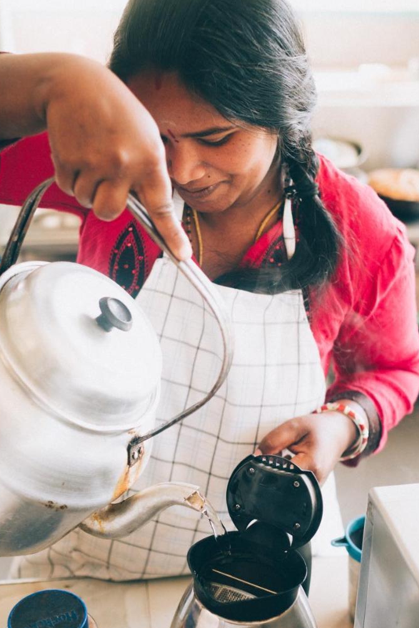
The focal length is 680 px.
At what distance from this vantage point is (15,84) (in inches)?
23.5

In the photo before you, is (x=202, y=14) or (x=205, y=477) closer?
(x=202, y=14)

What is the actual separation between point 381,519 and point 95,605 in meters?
0.52

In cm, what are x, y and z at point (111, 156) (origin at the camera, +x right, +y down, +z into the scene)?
(-7, -12, 52)

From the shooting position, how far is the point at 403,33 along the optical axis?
3.22 meters

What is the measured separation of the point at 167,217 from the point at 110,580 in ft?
2.28

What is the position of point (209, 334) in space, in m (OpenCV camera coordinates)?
(0.00, 0.03, 1.11)

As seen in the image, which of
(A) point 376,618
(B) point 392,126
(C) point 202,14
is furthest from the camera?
(B) point 392,126

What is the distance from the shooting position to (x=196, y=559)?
69 cm

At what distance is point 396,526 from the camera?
2.01 ft

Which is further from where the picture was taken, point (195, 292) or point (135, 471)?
point (195, 292)

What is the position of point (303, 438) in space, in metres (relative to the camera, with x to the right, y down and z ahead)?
(0.14, 0.18, 1.00)

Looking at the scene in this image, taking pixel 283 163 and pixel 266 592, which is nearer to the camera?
pixel 266 592

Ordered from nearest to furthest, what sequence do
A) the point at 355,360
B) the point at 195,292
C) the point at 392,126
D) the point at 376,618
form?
1. the point at 376,618
2. the point at 195,292
3. the point at 355,360
4. the point at 392,126

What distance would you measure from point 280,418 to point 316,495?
1.46 feet

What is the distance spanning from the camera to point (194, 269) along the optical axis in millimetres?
542

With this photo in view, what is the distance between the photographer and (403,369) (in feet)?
4.26

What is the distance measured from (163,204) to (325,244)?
0.66m

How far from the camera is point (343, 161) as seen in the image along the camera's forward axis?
273 centimetres

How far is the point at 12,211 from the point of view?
102 inches

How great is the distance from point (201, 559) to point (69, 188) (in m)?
0.40

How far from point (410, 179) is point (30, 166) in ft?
6.38

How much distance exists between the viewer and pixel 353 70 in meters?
3.20
